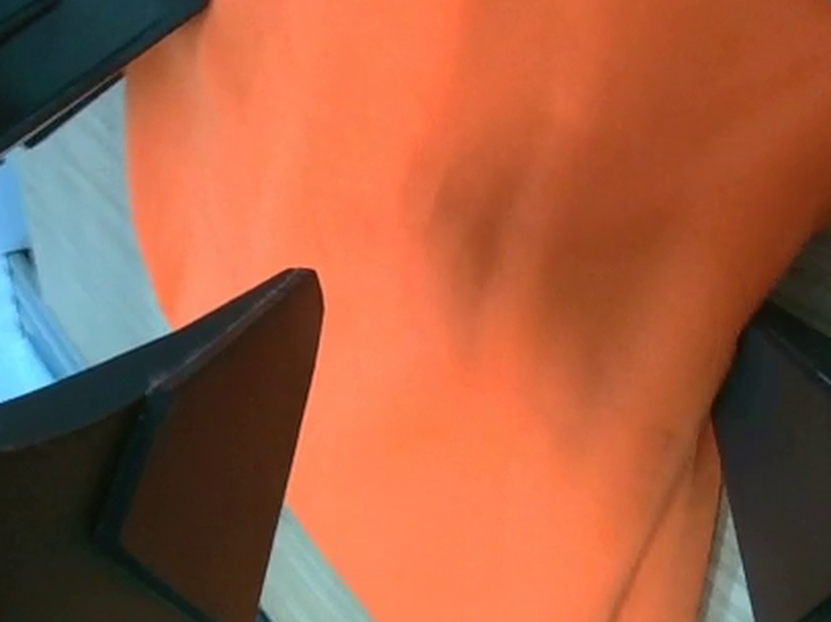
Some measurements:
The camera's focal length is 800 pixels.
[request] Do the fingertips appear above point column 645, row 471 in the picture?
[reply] yes
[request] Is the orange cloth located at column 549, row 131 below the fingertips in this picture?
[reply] no
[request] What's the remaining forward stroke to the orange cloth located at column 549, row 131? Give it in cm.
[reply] 2 cm
